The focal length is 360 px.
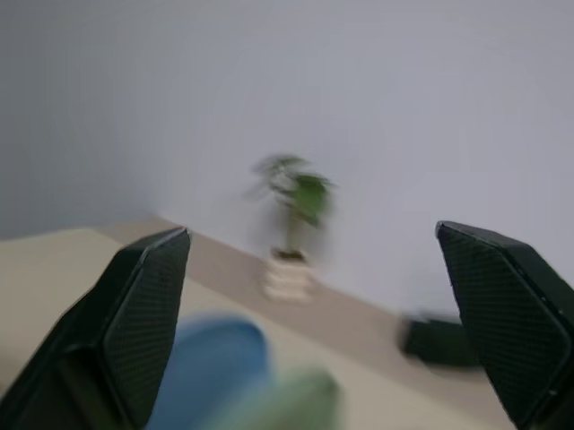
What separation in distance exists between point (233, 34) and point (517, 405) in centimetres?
85.6

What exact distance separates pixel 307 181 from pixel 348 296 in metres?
0.26

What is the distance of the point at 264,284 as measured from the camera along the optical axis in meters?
0.70

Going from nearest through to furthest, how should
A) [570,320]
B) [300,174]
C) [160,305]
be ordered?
[570,320], [160,305], [300,174]

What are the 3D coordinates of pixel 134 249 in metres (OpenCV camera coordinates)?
(-0.030, 0.007, 0.072)

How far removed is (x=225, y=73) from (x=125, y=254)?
81.6cm

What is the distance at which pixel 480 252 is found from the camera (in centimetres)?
8.1

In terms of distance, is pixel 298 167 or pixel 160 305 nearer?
pixel 160 305

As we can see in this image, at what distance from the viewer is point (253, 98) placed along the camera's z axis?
79.1 centimetres

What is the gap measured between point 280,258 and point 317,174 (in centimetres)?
19.6

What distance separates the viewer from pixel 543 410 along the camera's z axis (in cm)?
6.5

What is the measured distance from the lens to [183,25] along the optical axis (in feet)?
2.73

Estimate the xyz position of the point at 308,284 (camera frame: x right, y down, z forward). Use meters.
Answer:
(0.052, 0.136, 0.688)

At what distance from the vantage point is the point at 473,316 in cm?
8.5

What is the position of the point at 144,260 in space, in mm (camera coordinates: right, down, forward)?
(-27, 9, 70)

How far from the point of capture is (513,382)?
7.0cm

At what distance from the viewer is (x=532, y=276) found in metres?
0.07

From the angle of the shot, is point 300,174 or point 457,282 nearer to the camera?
point 457,282

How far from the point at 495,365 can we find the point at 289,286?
0.62m

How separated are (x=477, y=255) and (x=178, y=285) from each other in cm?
7.4

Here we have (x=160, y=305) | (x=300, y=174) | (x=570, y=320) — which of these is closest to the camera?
(x=570, y=320)

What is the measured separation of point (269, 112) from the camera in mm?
781

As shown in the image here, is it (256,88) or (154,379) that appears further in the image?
(256,88)
